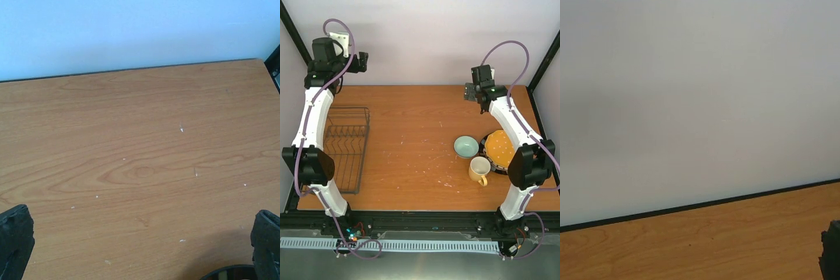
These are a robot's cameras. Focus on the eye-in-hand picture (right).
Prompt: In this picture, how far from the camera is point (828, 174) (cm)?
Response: 60.8 cm

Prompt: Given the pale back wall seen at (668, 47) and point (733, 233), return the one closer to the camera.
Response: The pale back wall seen at (668, 47)

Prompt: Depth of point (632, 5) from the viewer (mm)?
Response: 271 mm

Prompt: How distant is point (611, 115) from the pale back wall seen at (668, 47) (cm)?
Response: 10.3 cm

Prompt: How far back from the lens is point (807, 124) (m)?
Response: 0.475 m

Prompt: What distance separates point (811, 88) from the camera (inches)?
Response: 16.5 in

